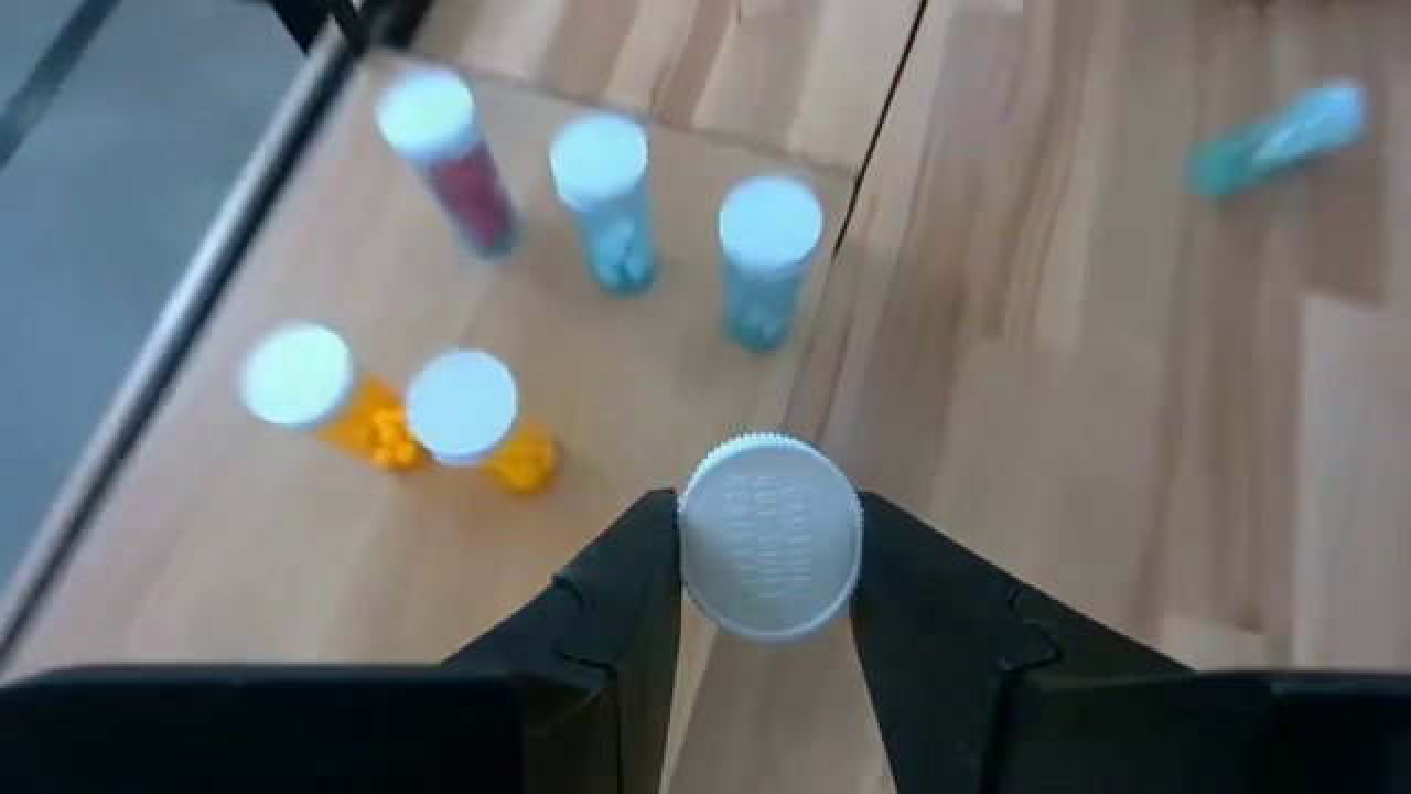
Query: Let's figure out how wide the blue bottle at (772, 210) is.
Result: 2.2 centimeters
Query: which one closer to camera, the blue bottle at (772, 210) or the cap at (772, 508)?
Result: the cap
